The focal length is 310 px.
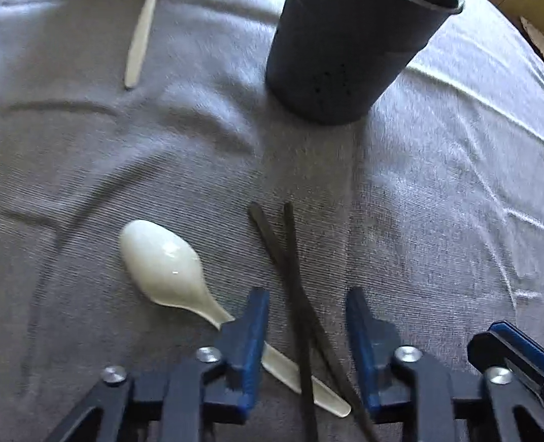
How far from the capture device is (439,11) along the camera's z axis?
0.299 feet

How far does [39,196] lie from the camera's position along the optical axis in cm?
13.6

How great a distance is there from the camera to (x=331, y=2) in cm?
10.5

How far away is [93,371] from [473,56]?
424 mm

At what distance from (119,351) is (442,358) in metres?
0.18

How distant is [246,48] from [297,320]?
0.17 metres

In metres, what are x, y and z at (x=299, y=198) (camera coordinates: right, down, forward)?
(0.014, -0.012, 0.166)

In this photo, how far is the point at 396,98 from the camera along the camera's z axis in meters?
0.20

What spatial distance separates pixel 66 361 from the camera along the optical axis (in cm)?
11.9

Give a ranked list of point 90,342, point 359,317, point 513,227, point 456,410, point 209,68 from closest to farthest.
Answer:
point 456,410 < point 359,317 < point 90,342 < point 209,68 < point 513,227

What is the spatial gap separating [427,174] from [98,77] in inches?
8.90

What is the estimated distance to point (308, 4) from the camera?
11.5 centimetres

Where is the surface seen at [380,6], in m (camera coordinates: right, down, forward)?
(0.040, -0.083, 0.094)

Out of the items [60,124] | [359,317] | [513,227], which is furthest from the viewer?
[513,227]

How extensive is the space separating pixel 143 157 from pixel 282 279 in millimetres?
97

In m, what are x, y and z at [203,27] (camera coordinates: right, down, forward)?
(-0.051, -0.135, 0.186)

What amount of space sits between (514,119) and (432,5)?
246 millimetres

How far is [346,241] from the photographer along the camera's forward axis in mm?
165

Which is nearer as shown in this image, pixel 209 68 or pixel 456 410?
pixel 456 410

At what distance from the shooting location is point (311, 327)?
148 mm

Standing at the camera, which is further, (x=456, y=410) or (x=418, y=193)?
(x=418, y=193)

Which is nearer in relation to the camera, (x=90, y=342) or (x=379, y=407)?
(x=379, y=407)

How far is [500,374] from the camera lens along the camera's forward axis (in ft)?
0.19
